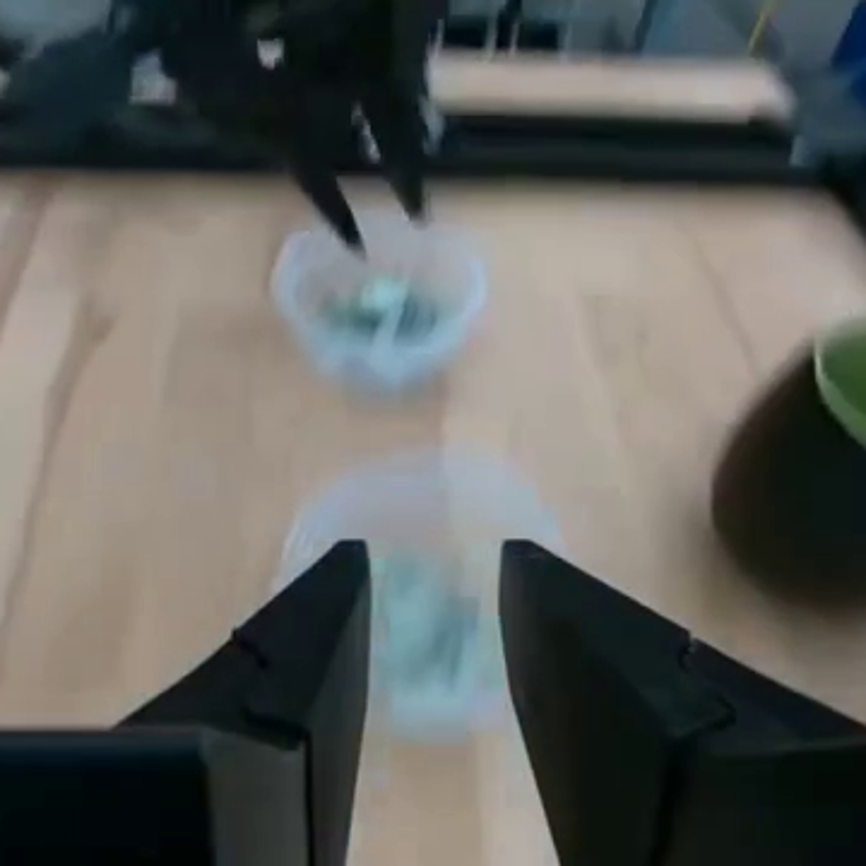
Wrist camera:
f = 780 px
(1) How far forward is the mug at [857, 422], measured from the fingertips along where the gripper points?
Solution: 157 mm ahead.
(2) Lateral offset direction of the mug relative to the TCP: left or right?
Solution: Right, that's it.
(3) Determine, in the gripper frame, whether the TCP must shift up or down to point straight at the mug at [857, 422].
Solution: It's down in the gripper's frame.
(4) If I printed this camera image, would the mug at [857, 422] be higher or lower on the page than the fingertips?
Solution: The mug at [857, 422] is higher in the camera image.
